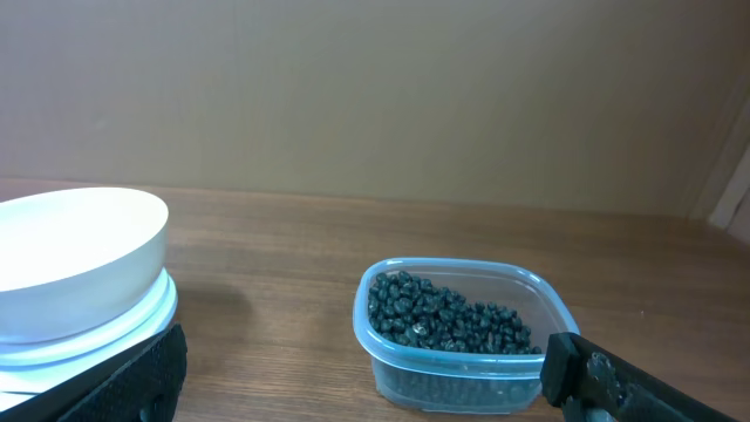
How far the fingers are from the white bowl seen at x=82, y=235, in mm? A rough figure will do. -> 392
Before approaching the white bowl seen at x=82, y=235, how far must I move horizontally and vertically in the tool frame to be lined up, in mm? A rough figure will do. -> 284 to the left, then 103 down
